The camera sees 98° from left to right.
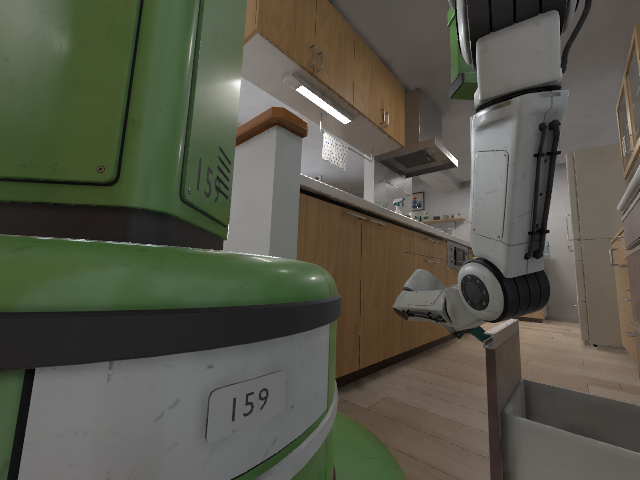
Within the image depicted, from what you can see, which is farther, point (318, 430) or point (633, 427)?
point (633, 427)

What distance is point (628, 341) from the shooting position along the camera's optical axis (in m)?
1.806

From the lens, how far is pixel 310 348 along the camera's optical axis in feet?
0.582

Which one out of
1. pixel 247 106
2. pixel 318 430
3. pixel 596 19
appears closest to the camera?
pixel 318 430

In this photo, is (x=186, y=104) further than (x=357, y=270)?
No

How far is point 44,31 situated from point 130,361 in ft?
0.824

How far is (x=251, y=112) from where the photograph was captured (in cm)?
332.2

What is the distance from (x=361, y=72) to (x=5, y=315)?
2.291 metres

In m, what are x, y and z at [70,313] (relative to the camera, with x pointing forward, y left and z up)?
(0.100, 0.090, -0.027)

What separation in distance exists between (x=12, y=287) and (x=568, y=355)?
8.990 ft

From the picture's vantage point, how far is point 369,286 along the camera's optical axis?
1.320 meters

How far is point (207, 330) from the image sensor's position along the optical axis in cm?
12.3

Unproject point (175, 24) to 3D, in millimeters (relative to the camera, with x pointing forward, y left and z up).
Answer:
(218, 113, 169)

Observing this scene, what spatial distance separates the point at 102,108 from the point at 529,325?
4220 mm

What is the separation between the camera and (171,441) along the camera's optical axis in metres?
0.113

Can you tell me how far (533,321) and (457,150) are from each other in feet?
7.963

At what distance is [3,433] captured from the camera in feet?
0.299

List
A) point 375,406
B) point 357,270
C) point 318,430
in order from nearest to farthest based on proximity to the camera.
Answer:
point 318,430 → point 375,406 → point 357,270

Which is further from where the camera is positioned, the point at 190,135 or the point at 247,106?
the point at 247,106

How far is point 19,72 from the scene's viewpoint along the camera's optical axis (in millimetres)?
195

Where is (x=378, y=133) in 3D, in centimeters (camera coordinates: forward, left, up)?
(222.6, -46.9, 85.5)

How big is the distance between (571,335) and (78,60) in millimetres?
3826

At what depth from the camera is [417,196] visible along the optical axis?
5358 mm
